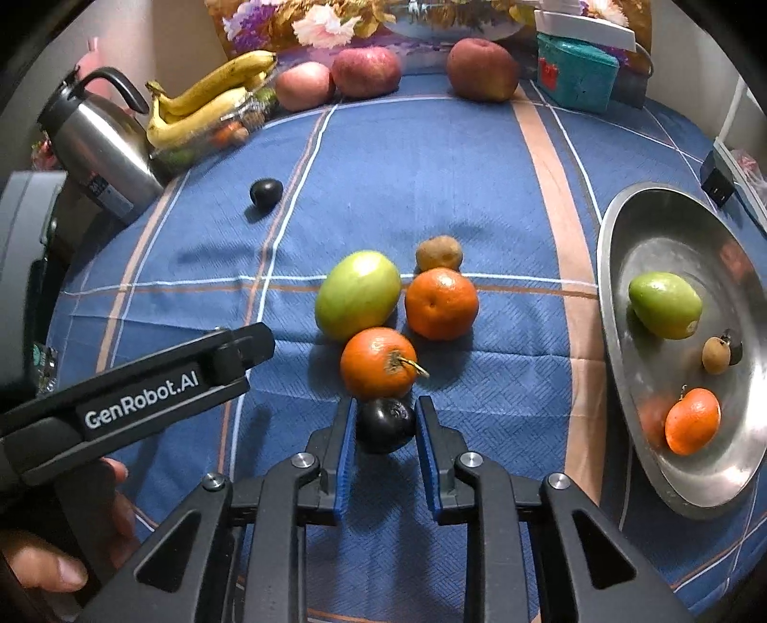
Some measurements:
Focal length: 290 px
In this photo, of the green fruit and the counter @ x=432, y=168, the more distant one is the counter.
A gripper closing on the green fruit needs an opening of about 49 mm.
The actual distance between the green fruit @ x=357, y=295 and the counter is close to 131 mm.
